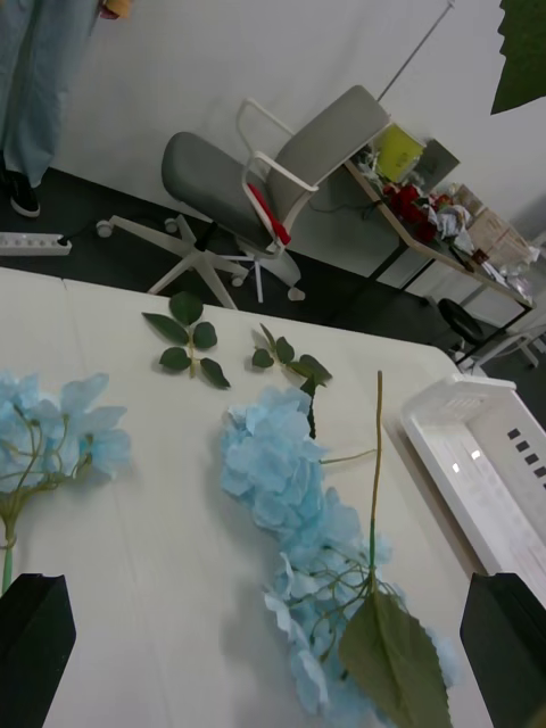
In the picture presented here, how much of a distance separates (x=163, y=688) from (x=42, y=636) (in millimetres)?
254

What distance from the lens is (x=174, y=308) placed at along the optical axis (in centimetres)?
54.7

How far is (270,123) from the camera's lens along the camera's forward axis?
196.1 centimetres

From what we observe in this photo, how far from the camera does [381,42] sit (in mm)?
1928

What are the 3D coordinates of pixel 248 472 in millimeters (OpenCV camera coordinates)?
(-20, 100, 411)

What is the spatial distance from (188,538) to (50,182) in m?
1.866

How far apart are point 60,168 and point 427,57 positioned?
173.6 centimetres

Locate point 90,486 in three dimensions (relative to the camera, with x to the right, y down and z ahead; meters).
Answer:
(-0.141, 0.096, 0.348)

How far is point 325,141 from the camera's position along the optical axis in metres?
1.574

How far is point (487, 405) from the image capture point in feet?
2.665

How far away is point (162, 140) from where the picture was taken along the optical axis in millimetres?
1919

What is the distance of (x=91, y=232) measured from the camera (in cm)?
174.8

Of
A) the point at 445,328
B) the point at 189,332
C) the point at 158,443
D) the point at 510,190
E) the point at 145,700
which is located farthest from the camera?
the point at 445,328

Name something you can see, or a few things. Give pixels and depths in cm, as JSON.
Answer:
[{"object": "big green leaf", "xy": [393, 660], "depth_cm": 32.3}]

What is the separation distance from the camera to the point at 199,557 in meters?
0.365

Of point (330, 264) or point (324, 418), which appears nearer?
point (324, 418)

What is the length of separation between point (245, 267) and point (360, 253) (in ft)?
3.601
